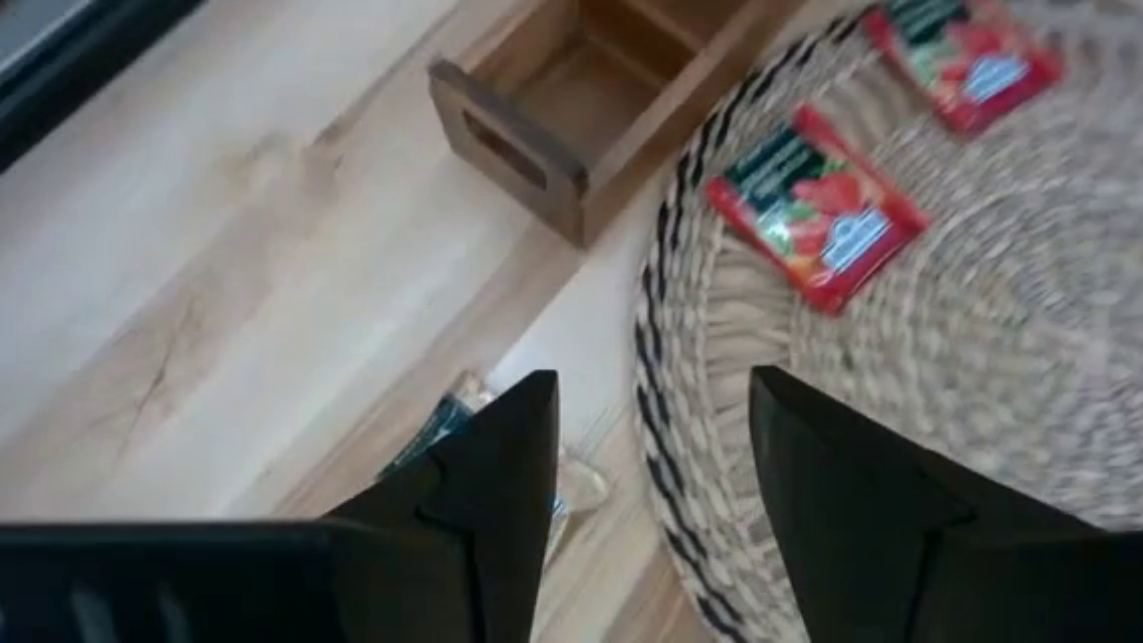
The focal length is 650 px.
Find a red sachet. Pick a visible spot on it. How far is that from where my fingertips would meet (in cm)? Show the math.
Where the fingertips would meet: at (659, 403), depth ~ 11.0 cm
Red sachet: at (824, 213), depth ~ 28.0 cm
Forward = object depth - fingertip depth = 28.0 - 11.0 = 17.0 cm
Right of the fingertips ~ 8.7 cm
Down from the fingertips ~ -5.2 cm
Total distance = sqrt(forward**2 + right**2 + down**2) = sqrt(17.0**2 + 8.7**2 + (-5.2)**2) = 19.8 cm
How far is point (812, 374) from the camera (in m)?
0.27
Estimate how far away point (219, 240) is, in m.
0.28
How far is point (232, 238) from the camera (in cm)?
28.1
